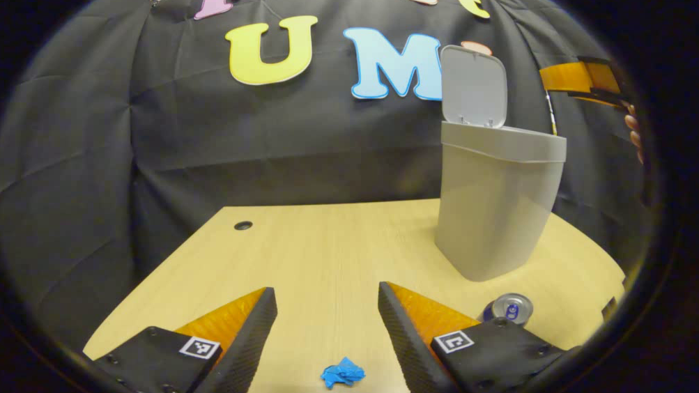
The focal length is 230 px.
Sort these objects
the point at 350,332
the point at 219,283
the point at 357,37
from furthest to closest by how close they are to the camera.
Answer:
the point at 357,37, the point at 219,283, the point at 350,332

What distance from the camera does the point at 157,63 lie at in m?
0.491

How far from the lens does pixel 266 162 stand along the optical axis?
0.708 m

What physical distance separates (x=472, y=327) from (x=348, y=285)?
12.90 inches

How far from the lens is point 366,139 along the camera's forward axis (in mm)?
716

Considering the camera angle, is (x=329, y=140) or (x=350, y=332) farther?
(x=329, y=140)

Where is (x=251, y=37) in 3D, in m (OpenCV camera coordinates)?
(-0.317, -0.639, 0.538)

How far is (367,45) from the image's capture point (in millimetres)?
585

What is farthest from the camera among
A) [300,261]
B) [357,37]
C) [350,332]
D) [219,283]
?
[357,37]

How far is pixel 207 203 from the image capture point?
2.403 ft

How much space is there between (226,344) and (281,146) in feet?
2.304

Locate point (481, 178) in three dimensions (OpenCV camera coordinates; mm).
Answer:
(219, -30, 322)

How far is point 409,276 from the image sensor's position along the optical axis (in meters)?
0.398

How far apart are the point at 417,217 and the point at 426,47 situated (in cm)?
68.6

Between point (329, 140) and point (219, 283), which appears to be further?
point (329, 140)

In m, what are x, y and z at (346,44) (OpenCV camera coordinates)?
(0.013, -0.577, 0.586)

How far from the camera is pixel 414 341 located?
0.077 meters

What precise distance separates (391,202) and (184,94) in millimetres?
897

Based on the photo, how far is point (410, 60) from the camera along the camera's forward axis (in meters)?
0.622

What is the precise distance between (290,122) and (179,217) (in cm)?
64.8

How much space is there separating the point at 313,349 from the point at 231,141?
28.42 inches

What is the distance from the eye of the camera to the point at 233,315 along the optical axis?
95mm

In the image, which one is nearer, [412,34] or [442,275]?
[442,275]
